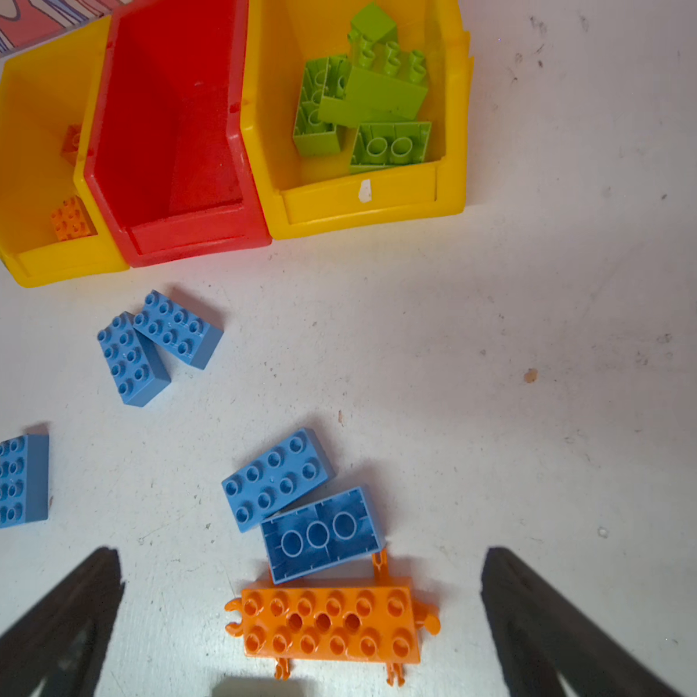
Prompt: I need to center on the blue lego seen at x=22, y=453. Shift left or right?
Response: Left

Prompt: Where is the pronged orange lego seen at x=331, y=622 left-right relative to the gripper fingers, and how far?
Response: Right by 1.5 centimetres

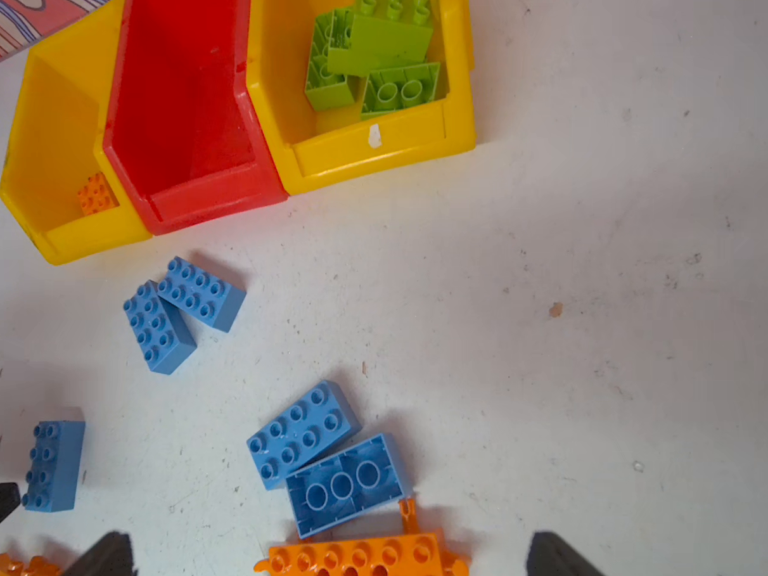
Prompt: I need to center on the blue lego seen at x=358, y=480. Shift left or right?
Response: Right

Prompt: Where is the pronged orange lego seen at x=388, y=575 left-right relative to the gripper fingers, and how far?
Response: Right by 2.8 centimetres

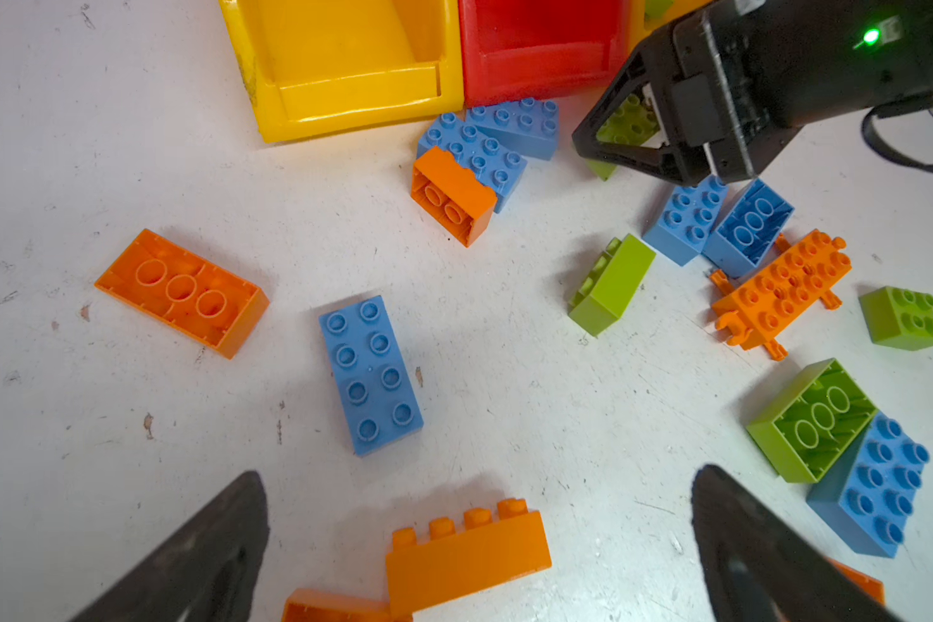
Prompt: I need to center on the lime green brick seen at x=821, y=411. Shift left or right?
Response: Right

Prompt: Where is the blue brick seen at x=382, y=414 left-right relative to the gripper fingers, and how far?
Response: Left by 4.0 centimetres

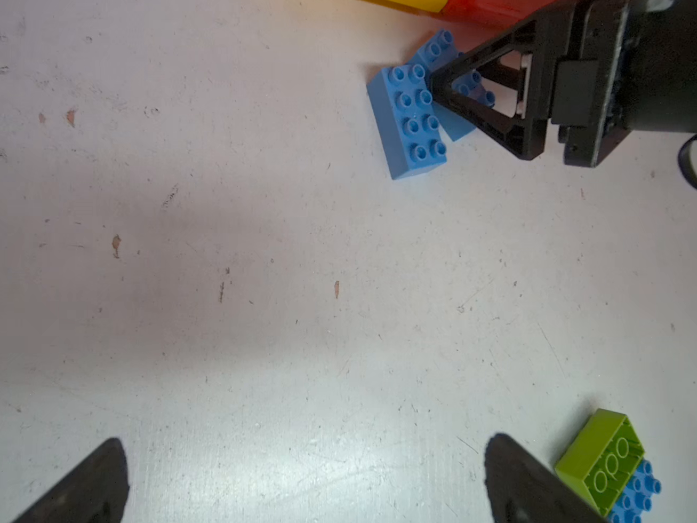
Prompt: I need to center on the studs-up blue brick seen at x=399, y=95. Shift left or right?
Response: Right

